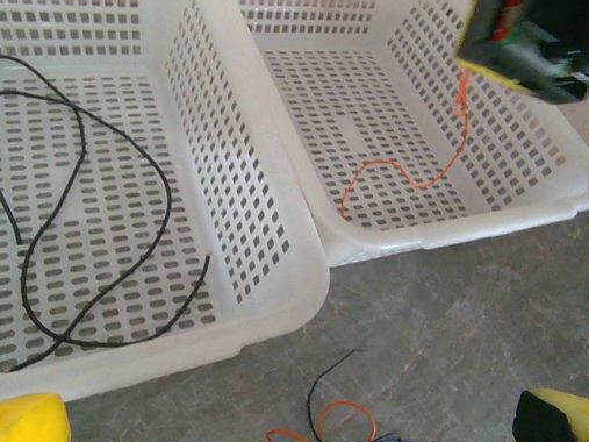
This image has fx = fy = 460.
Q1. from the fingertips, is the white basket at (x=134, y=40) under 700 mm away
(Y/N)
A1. Y.

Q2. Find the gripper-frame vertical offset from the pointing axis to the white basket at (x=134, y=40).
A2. Up: 60 mm.

